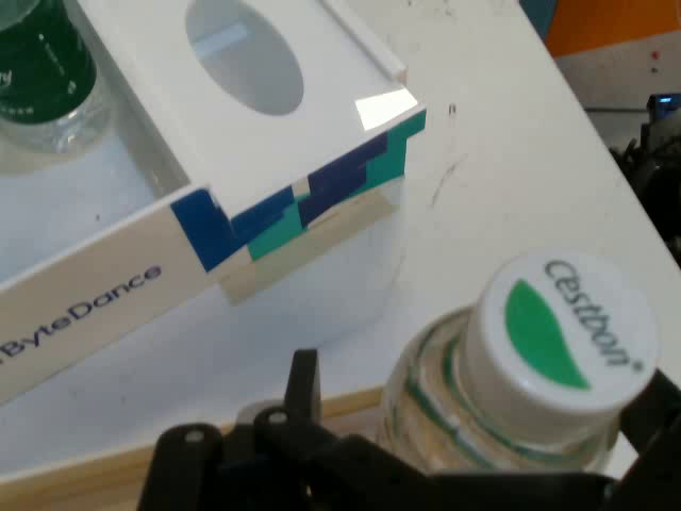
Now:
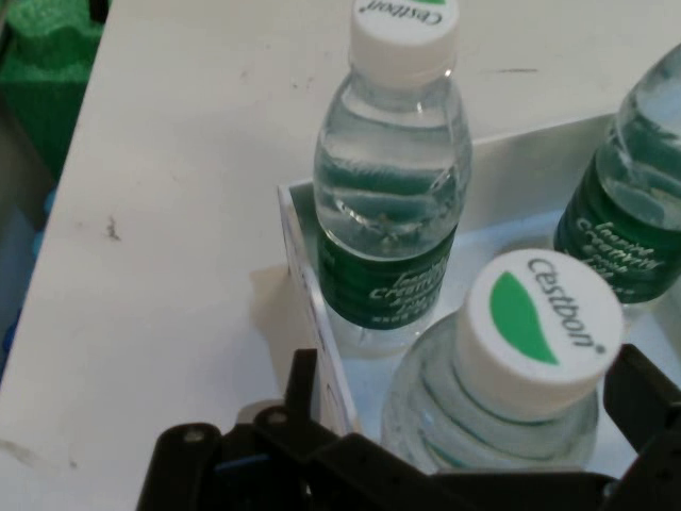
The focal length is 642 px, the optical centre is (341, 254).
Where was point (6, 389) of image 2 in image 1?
out of view
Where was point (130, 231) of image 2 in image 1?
out of view
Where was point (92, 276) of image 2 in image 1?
out of view
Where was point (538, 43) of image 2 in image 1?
out of view
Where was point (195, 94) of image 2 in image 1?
out of view
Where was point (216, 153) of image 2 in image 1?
out of view
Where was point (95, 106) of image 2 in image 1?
out of view
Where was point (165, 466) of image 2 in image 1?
on the gripper
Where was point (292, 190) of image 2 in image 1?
out of view
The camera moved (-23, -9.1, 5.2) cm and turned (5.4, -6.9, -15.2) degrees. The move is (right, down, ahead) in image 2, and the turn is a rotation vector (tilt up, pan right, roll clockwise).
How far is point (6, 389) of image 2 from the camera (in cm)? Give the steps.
Match in image 1: out of view, so can't triangulate
Estimated depth ≈ 33.1 cm
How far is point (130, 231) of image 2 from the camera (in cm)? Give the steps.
Match in image 1: out of view, so can't triangulate
Estimated depth ≈ 38.8 cm
